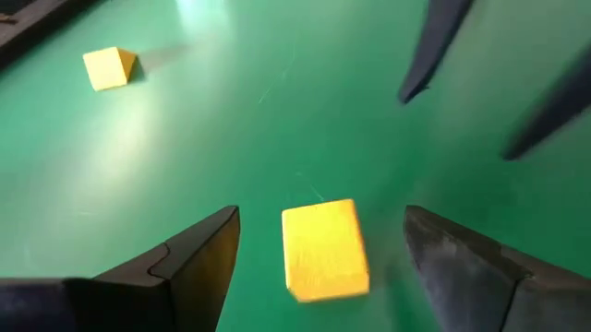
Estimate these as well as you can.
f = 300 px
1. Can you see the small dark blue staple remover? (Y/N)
N
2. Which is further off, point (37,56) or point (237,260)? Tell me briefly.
Probably point (37,56).
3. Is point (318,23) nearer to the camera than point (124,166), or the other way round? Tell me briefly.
Point (124,166).
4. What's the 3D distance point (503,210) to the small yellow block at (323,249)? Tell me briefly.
Just about 3.6 inches.
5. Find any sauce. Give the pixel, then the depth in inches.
I can't spot any sauce.
